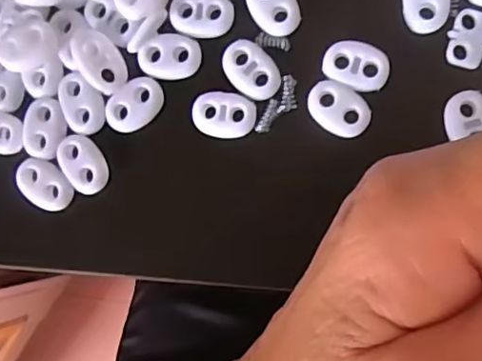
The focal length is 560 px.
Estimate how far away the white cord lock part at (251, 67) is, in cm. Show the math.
Edges: (227, 47), (274, 94)
Real span ≈ 2.4 cm
Span in pixels = √((274 − 227)² + (94 − 47)²) = 66 px
Depth = focal length × real span ÷ span in pixels = 560 × 2.4 ÷ 66 = 20.4 cm
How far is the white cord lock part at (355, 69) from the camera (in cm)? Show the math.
Edges: (321, 66), (389, 66)
Real span ≈ 2.4 cm
Span in pixels = 389 − 321 = 68 px
Depth = focal length × real span ÷ span in pixels = 560 × 2.4 ÷ 68 = 19.8 cm
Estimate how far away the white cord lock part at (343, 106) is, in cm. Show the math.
Edges: (310, 90), (366, 128)
Real span ≈ 2.3 cm
Span in pixels = √((366 − 310)² + (128 − 90)²) = 68 px
Depth = focal length × real span ÷ span in pixels = 560 × 2.3 ÷ 68 = 18.9 cm
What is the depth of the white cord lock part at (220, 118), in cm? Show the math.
Edges: (191, 115), (256, 115)
Real span ≈ 2.3 cm
Span in pixels = 256 − 191 = 65 px
Depth = focal length × real span ÷ span in pixels = 560 × 2.3 ÷ 65 = 19.8 cm
